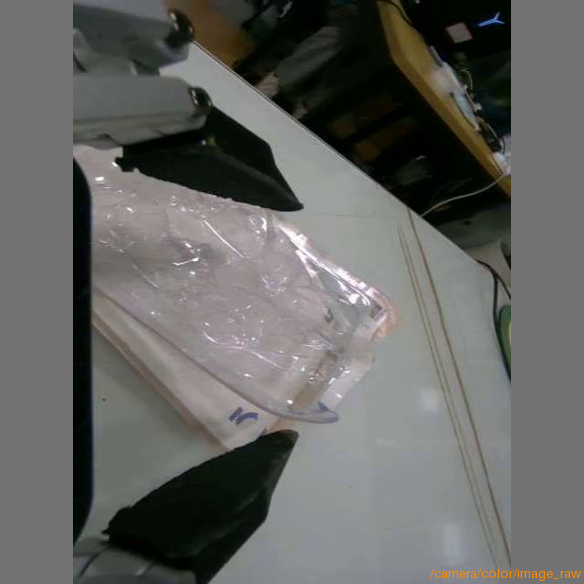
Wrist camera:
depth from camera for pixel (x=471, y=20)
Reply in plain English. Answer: It's roughly 114.5 cm from the lens.
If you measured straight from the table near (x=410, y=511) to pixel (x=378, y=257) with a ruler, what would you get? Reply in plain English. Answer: Straight line: 17.8 cm.
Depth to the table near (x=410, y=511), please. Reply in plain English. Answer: It's roughly 17.3 cm from the lens.
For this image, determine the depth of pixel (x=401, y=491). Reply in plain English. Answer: Depth: 17.3 cm.
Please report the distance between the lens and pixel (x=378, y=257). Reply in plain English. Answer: That's 25.4 cm.
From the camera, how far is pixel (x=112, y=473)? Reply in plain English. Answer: Maybe 9.7 cm.
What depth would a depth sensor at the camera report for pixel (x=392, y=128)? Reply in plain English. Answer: Pixel (x=392, y=128) sits about 213.1 cm away.
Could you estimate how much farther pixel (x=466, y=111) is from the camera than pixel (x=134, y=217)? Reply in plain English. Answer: by 98.0 cm
